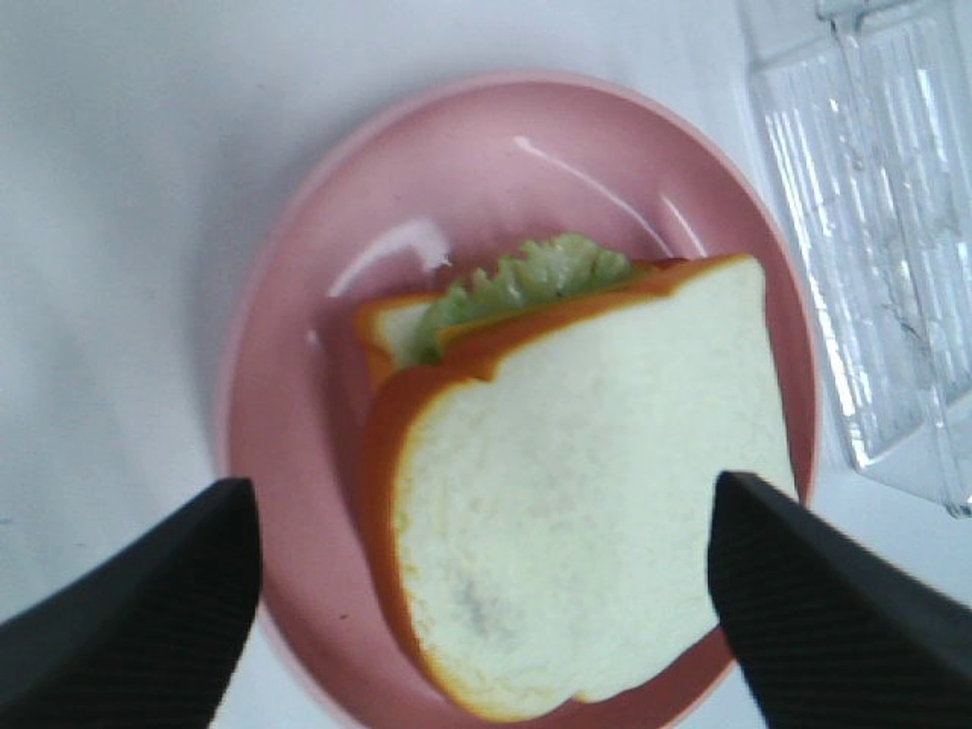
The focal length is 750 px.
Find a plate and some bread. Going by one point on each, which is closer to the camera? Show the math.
Plate: pixel (488, 163), depth: about 23.5 cm
Bread: pixel (541, 467), depth: about 19.6 cm
Compare the depths: 19.6 < 23.5
Closer: bread
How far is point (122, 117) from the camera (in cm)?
19.6
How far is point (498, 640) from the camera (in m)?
0.193
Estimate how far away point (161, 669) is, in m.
0.087
